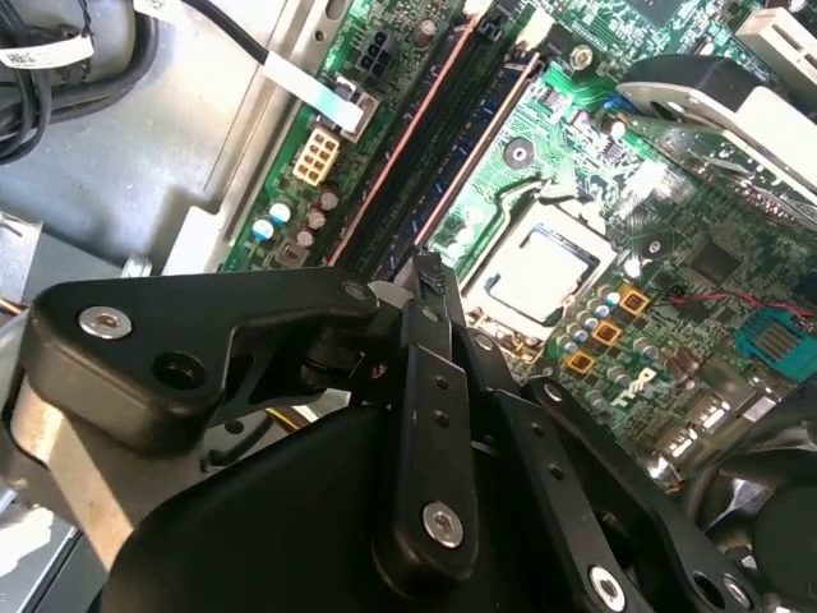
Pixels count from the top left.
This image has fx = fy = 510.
width of the square processor socket seen at (549, 256) (cm) = 5.4
the square processor socket seen at (549, 256) camera distance (cm) = 21.3
